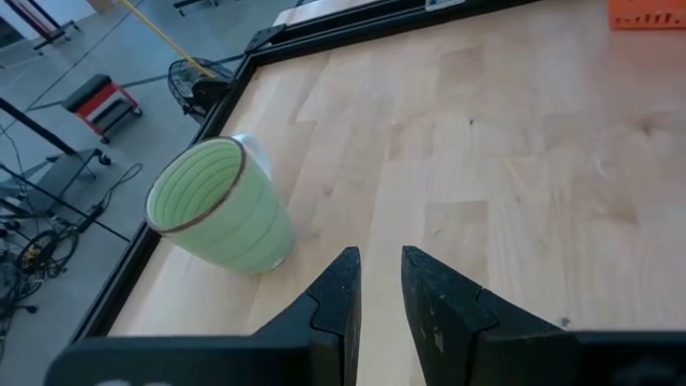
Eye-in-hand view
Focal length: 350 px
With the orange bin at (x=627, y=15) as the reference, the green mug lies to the left in the picture.
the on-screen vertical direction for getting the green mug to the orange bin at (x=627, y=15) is up
